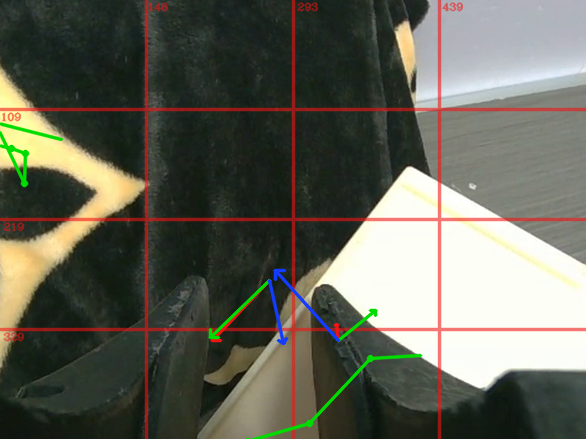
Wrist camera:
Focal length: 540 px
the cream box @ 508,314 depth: 0.144 metres
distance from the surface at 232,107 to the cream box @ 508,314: 0.142 metres
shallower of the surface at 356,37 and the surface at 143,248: the surface at 143,248
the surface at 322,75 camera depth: 0.253 metres
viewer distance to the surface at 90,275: 0.216 metres
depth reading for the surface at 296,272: 0.260 metres
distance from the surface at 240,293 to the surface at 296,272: 0.029 metres
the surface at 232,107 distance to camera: 0.233 metres
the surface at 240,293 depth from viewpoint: 0.252 metres
